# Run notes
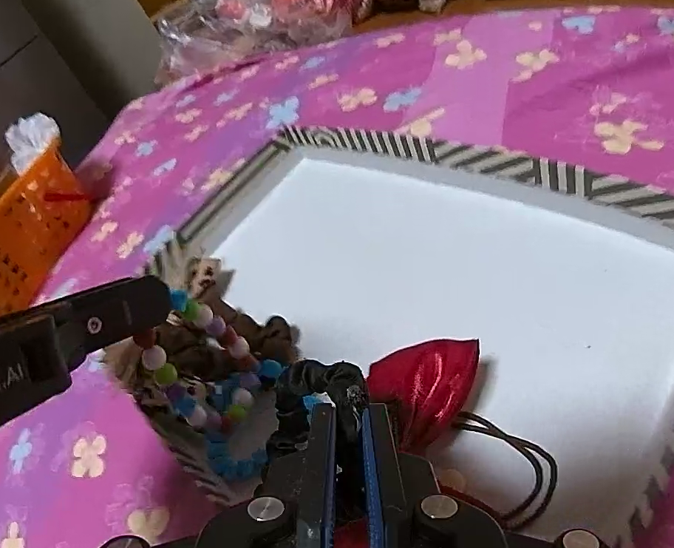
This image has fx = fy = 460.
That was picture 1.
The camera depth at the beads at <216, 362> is 243 millimeters.
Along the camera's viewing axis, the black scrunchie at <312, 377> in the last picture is 140 millimeters out.
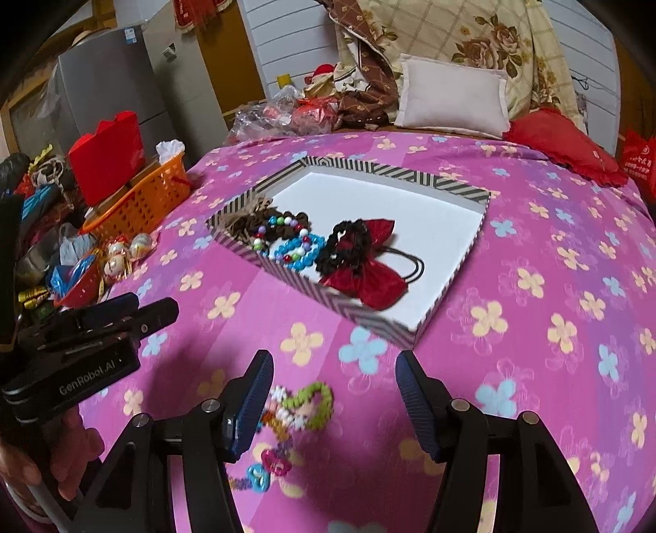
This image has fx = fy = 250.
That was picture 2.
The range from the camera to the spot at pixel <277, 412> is 162 millimeters.
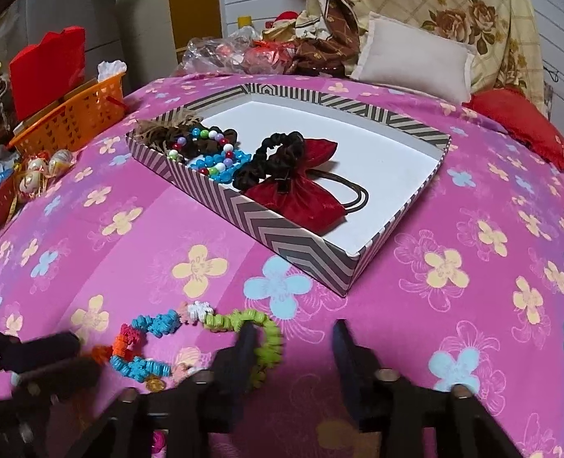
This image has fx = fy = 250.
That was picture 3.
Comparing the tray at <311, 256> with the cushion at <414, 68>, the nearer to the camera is the tray.
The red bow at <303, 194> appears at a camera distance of 175 millimeters.
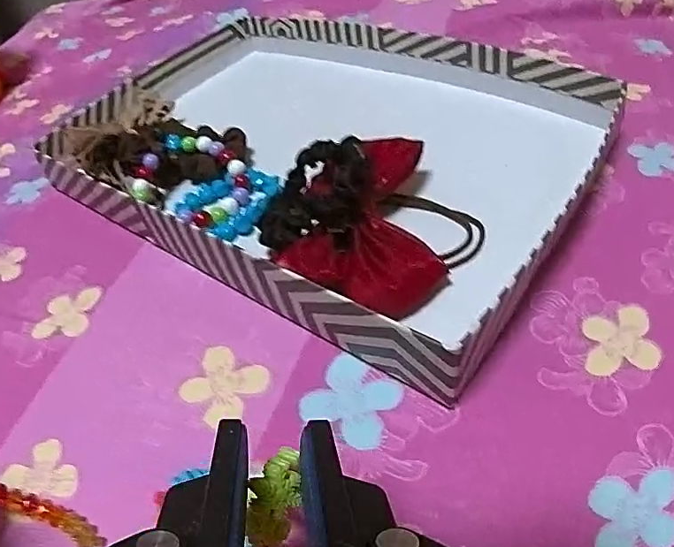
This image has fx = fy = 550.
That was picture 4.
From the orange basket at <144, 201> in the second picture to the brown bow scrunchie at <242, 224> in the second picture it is 367 millimeters.
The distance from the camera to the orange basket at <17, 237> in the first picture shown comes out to 465 millimeters.
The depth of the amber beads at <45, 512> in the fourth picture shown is 180 millimeters.
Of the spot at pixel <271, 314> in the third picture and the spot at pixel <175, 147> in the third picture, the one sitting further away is the spot at pixel <175, 147> in the third picture.
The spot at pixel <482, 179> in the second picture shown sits 361 millimeters from the camera.
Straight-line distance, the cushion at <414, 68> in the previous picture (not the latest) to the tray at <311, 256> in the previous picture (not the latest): 846 millimeters.
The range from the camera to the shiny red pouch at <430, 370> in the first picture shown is 176 millimeters.
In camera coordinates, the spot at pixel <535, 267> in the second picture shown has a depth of 211 millimeters.
